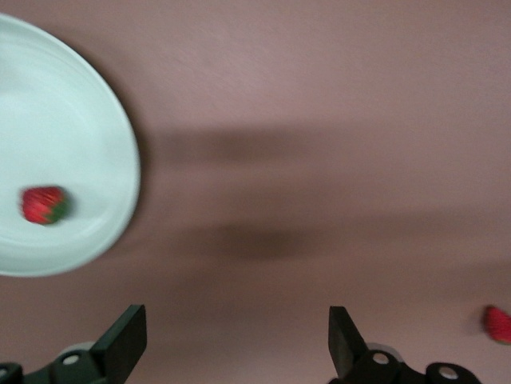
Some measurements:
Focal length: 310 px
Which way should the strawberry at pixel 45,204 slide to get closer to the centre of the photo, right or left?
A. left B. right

B

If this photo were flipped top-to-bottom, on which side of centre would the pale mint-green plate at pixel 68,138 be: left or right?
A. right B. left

B

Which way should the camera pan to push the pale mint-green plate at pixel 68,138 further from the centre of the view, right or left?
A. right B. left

A

